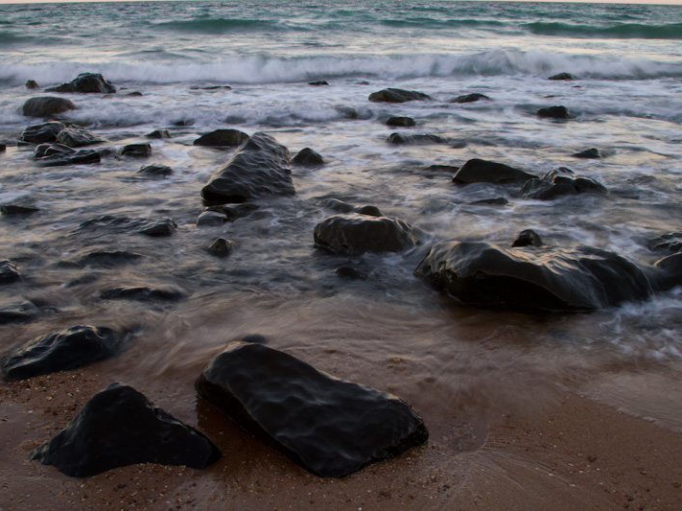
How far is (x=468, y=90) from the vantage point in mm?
11210

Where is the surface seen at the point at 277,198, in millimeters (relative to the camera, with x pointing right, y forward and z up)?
(-495, 4417, 442)

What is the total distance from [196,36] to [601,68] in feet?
43.5

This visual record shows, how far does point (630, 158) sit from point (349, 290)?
162 inches

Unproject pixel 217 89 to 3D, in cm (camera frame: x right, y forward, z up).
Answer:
(-246, 1123, 330)

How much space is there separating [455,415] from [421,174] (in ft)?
11.4

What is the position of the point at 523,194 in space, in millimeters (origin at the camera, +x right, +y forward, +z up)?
(1446, 4488, 487)

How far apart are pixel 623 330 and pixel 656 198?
2340mm

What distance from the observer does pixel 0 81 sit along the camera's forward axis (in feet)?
40.5

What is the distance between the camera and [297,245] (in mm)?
3525

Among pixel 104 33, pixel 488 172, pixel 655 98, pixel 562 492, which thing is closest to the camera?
pixel 562 492

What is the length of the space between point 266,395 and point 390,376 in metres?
0.56

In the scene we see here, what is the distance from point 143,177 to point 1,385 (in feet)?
10.7

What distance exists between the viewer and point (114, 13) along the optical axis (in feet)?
94.3

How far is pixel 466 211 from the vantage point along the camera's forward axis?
4.14 m

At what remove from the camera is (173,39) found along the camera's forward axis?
733 inches

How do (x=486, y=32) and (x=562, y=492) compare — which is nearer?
(x=562, y=492)

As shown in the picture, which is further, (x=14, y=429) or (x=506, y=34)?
(x=506, y=34)

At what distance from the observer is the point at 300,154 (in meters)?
5.55

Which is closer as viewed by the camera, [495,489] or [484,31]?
[495,489]

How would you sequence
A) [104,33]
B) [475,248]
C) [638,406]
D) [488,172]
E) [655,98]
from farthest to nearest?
[104,33]
[655,98]
[488,172]
[475,248]
[638,406]

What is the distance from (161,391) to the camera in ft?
6.88

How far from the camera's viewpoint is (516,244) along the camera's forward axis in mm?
3378
